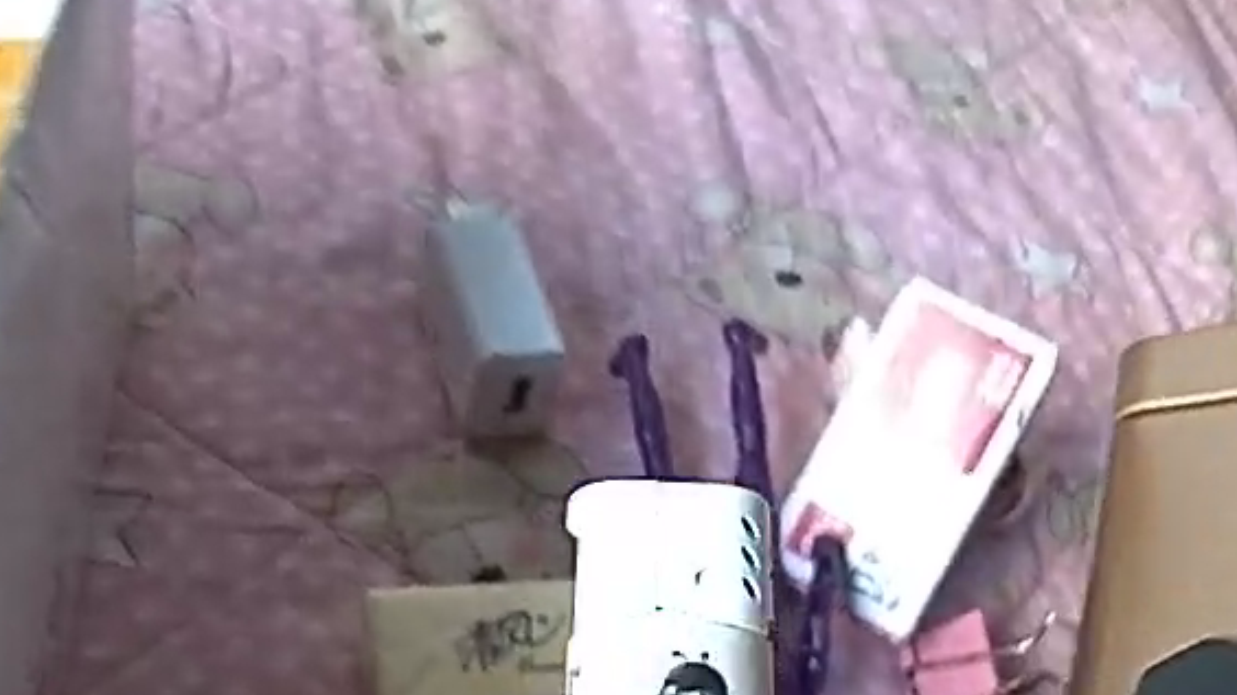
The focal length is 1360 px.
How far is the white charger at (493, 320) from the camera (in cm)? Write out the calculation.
Physical size ≈ 5.7 cm
Edge pixels: (465, 200), (522, 439)
Apparent size = √((522 - 465)² + (439 - 200)²) = 246 px
Depth = focal length · physical size / apparent size = 1360 · 5.7 / 246 = 31.5 cm
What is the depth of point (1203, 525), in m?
0.134
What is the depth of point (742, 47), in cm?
41.7
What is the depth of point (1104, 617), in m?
0.138
